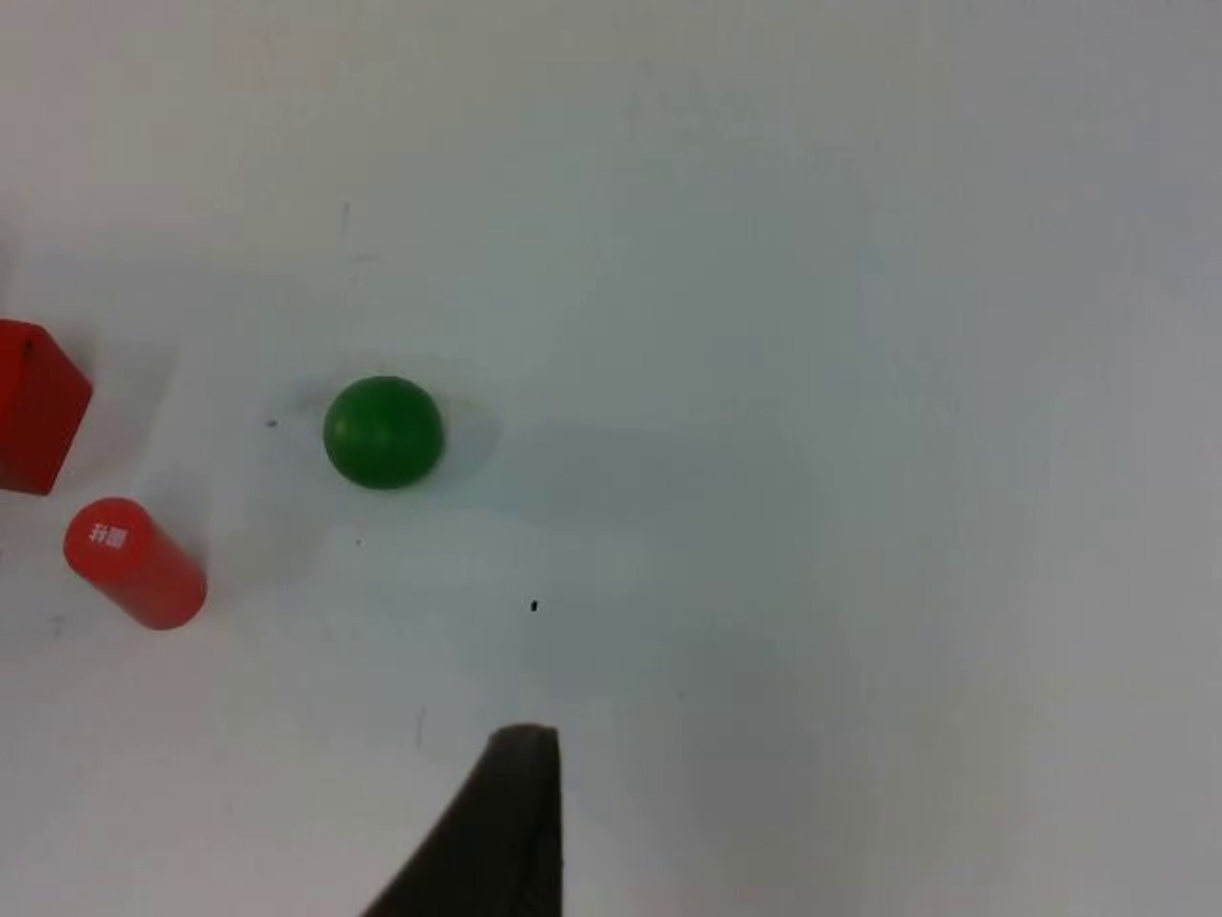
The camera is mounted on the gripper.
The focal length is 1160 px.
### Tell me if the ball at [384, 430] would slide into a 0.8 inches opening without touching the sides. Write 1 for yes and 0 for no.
0

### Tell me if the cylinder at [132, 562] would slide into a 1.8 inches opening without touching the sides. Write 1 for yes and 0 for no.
1

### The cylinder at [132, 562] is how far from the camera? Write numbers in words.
fifteen inches

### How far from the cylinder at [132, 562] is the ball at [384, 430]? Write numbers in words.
four inches

